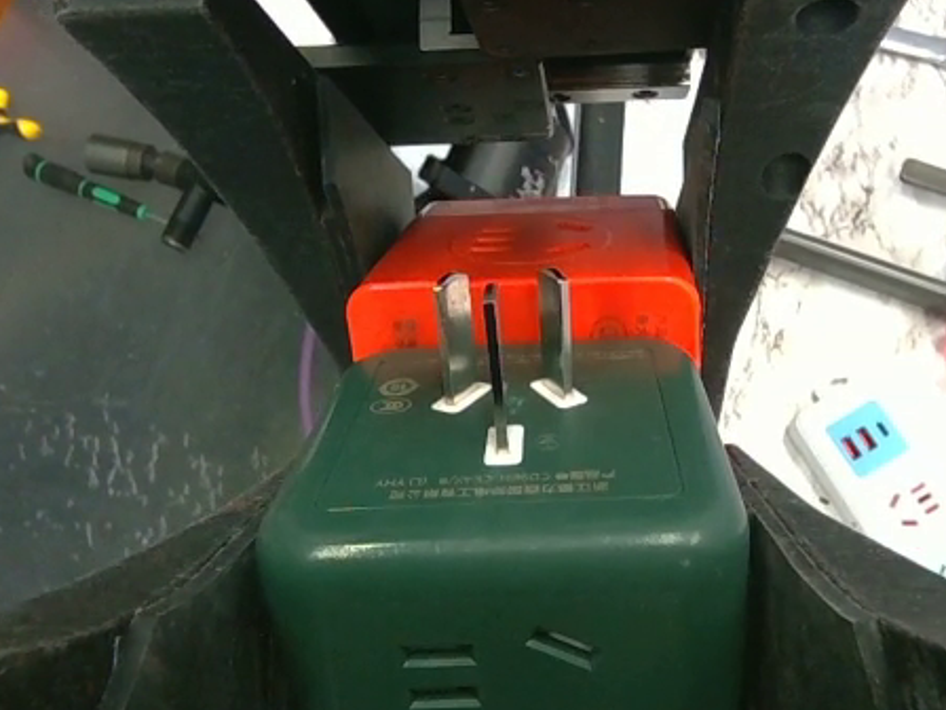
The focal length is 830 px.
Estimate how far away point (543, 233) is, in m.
0.160
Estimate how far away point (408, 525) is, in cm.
9.2
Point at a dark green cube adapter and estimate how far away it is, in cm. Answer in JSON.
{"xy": [509, 639], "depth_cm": 9.4}
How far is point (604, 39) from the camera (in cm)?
13.9
